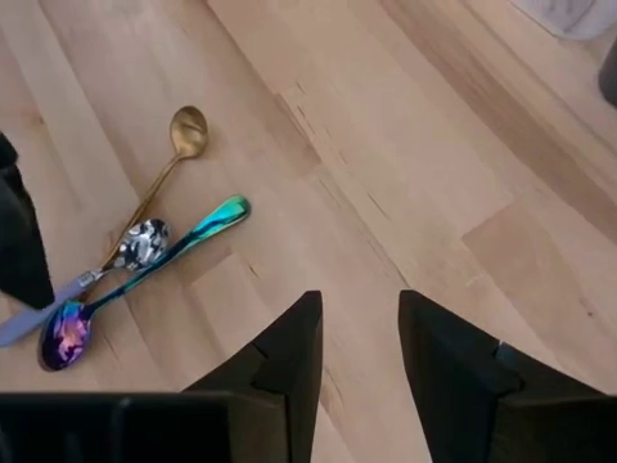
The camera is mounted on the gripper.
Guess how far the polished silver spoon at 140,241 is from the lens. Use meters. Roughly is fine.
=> 0.32
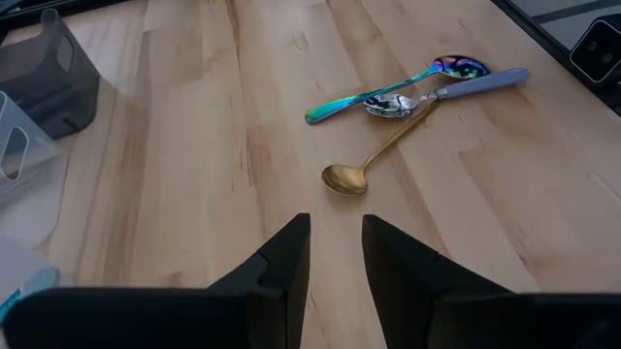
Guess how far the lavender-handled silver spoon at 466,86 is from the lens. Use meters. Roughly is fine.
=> 0.31
